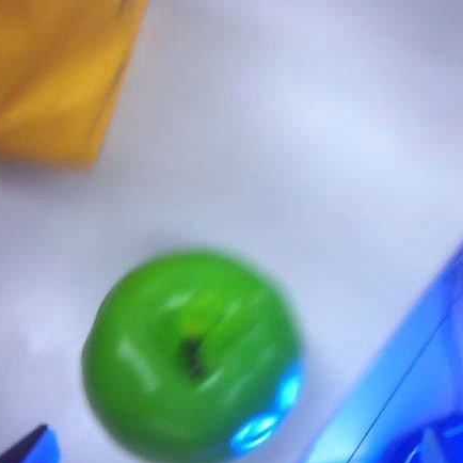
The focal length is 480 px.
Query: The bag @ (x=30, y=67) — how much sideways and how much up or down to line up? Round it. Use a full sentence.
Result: The end effector points straight at the bag @ (x=30, y=67) after shifting 0.10 m to the left and 0.04 m up.
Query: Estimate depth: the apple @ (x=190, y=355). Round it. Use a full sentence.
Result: Relative to the camera, the apple @ (x=190, y=355) sits at a depth of 0.15 m.
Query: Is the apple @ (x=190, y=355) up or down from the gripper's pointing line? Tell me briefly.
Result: You'd move down.
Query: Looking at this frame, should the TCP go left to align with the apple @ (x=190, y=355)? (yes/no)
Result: Yes.
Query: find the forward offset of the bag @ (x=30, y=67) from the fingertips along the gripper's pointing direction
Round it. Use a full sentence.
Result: Ignoring sideways offset, the bag @ (x=30, y=67) is ahead of the fingertips along the tool axis by 0.14 m.
